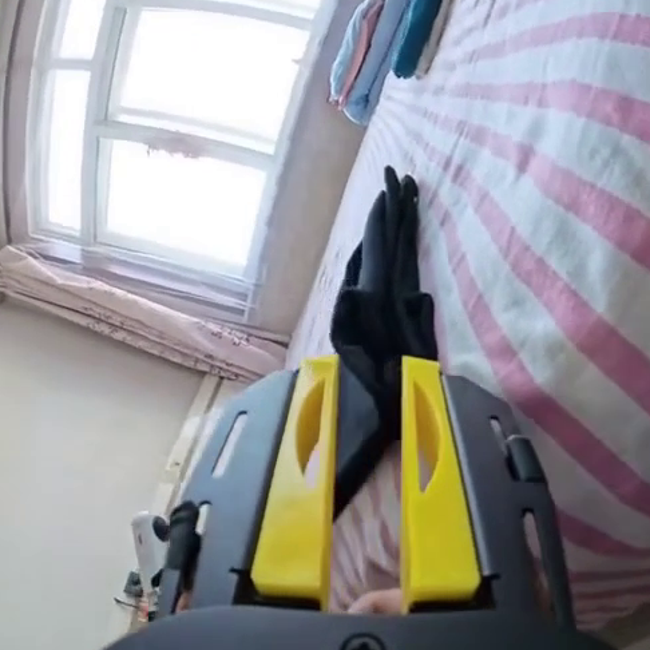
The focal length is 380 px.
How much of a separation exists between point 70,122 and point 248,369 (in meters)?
3.05

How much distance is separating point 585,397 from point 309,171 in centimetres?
299.8

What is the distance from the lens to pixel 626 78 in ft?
0.44

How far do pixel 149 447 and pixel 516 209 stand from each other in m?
3.37

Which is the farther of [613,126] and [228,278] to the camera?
[228,278]

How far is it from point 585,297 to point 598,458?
8.9cm

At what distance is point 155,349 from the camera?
3648 mm

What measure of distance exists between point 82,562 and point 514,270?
121.89 inches

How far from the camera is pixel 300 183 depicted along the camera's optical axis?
9.645 ft

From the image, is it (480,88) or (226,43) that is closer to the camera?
(480,88)

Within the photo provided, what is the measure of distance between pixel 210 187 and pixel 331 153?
1.26m

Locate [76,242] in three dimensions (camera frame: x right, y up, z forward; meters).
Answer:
(-2.708, 0.942, 3.637)

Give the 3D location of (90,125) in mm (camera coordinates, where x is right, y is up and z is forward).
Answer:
(-2233, 1907, 2960)

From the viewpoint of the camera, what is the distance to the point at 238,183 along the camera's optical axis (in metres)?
3.35

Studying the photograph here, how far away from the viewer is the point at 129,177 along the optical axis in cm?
333.9

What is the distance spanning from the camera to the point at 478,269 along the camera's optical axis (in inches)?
10.62

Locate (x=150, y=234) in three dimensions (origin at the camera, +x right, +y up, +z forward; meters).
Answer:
(-1.817, 0.956, 3.699)

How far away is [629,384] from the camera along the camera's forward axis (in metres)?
0.14

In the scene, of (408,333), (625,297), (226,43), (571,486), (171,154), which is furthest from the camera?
(171,154)

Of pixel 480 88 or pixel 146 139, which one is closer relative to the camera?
pixel 480 88

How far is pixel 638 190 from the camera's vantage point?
0.13m

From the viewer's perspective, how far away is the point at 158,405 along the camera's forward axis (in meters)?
3.33

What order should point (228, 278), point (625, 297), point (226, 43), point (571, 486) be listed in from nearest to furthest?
1. point (625, 297)
2. point (571, 486)
3. point (226, 43)
4. point (228, 278)
